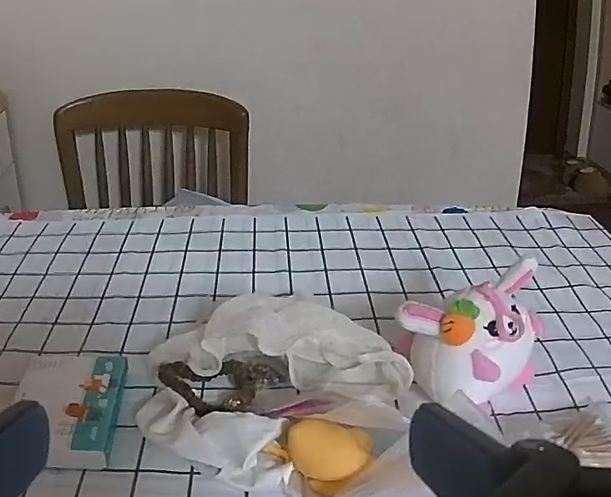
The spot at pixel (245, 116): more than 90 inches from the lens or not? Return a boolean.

False

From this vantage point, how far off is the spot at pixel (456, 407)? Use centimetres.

The depth of the spot at pixel (456, 407) is 43.8 centimetres.

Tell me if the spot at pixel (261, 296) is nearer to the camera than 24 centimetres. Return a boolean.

False

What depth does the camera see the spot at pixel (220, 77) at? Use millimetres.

Measured from the camera, the spot at pixel (220, 77) is 1373 millimetres away.

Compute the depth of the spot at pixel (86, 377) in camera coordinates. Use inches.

From the lens, the spot at pixel (86, 377) is about 18.0 inches away.

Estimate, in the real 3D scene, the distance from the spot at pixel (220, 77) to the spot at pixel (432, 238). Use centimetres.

The distance separating the spot at pixel (220, 77) and the spot at pixel (432, 238) is roughly 81.8 centimetres.

